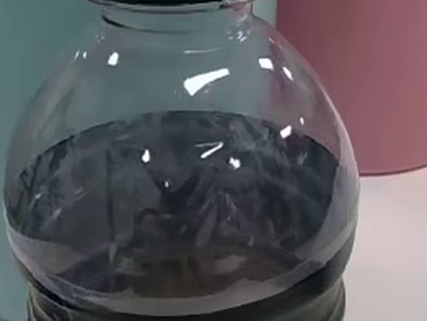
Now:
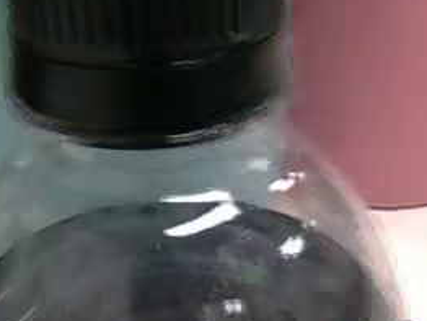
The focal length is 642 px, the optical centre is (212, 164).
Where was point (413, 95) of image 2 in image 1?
[385, 69]
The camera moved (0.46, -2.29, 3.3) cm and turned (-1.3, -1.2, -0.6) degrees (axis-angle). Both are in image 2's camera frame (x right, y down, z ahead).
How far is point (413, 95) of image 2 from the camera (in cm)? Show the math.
Match in image 1: (385, 69)
Lens distortion: small
With the camera's turn undone = (385, 69) rotated by (1.3, 1.2, 0.6) degrees = (401, 55)
Shift in y = 55 - 95 = -40 px
Pixels from centre = 55 - 164 = -109 px
Depth = (focal length * move down - pixels from centre * move ahead) / shift = (642 * (-2.29) - (-109) * 3.3) / (-40) = (-1470.18 - (-359.7)) / (-40) = -1110.48 / (-40) = 27.8 cm
